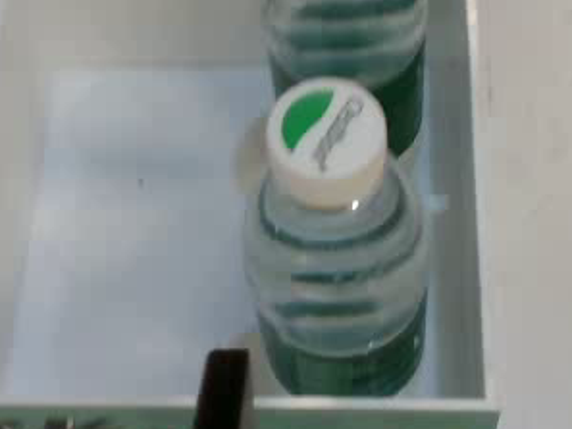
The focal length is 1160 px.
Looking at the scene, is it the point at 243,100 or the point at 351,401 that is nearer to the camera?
the point at 351,401

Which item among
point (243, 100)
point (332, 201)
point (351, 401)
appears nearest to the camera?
point (332, 201)

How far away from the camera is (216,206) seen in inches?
20.23

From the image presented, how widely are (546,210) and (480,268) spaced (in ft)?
0.343

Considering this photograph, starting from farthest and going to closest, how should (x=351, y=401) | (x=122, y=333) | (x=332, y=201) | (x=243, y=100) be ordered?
(x=243, y=100), (x=122, y=333), (x=351, y=401), (x=332, y=201)

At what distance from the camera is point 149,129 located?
535 mm

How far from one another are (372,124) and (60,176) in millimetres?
253

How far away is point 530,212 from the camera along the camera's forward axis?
50.2 centimetres

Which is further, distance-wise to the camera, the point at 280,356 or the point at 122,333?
the point at 122,333

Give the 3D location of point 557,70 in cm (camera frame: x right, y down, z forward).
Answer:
(12.4, -6.6, 53.3)

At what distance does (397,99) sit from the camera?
1.438ft

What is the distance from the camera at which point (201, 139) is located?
530 mm

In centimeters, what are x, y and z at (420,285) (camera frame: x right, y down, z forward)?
(4.3, 2.3, 37.0)

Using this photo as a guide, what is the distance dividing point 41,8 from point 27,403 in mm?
196

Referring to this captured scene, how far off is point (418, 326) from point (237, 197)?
0.137m

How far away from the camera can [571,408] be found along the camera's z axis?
46.2 centimetres

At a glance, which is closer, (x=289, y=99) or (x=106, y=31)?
(x=289, y=99)

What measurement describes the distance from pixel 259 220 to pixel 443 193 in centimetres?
17.0

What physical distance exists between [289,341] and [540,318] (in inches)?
5.51

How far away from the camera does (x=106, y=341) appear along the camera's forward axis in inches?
19.27

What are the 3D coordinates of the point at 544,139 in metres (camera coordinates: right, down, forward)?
(0.115, -0.034, 0.517)

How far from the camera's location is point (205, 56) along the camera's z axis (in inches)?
21.34

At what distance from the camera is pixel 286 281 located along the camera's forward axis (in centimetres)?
34.9
